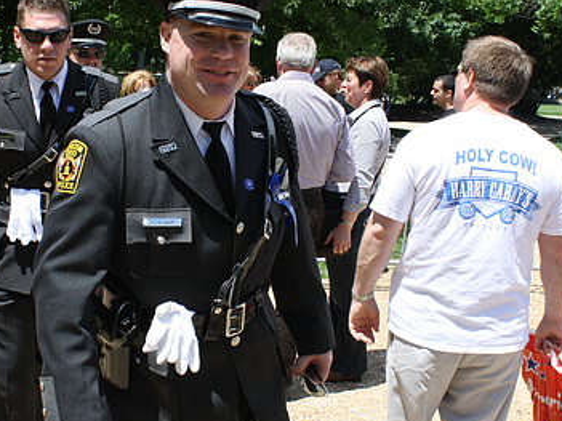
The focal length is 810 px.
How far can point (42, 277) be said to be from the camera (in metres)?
2.11

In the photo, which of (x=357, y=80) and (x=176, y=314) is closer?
(x=176, y=314)

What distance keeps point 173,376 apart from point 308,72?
3.29 meters

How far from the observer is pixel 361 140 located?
573 centimetres

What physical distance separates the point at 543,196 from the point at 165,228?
5.23 ft

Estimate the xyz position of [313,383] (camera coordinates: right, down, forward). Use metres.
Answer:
(0.11, 0.59, 2.81)

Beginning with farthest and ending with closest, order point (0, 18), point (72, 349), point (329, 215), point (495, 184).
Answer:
point (0, 18)
point (329, 215)
point (495, 184)
point (72, 349)

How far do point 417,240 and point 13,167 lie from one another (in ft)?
6.01

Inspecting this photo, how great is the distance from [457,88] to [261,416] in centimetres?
174

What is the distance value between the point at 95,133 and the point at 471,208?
4.95 feet

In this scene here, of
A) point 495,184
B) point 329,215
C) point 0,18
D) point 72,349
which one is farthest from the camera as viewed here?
point 0,18

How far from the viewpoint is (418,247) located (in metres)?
3.20

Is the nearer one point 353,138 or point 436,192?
point 436,192

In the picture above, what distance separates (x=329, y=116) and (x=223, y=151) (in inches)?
106

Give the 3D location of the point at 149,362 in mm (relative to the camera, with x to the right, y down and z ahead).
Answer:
(-363, 421, 2234)

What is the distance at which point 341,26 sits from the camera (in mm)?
16678

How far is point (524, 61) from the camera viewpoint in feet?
10.7

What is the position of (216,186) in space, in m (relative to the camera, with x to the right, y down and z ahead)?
(-0.18, -0.07, 2.30)

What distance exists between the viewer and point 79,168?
2.15 metres

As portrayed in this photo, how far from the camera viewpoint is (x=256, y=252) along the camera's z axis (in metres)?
2.33

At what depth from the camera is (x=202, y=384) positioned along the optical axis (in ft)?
7.51

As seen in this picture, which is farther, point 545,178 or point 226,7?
point 545,178

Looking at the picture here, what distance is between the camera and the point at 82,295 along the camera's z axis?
206 cm
